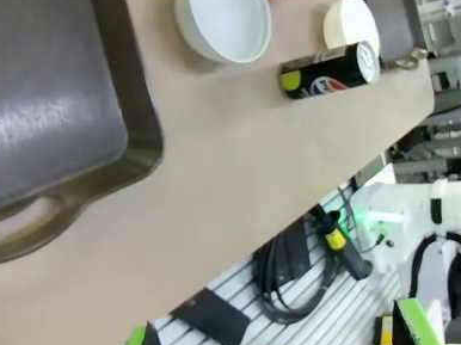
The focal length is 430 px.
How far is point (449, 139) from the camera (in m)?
2.397
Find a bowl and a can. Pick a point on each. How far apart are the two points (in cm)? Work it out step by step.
Bowl: pixel (221, 2), depth ~ 43.5 cm
Can: pixel (351, 66), depth ~ 44.8 cm
Gap across the image ~ 15.3 cm
Depth gap = 44.8 - 43.5 = 1.3 cm
Total distance = sqrt(gap across the image**2 + depth gap**2) = sqrt(15.3**2 + 1.3**2) = 15.4 cm
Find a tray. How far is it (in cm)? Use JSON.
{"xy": [14, 102], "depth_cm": 28.7}
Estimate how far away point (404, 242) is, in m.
0.879
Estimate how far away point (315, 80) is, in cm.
48.1
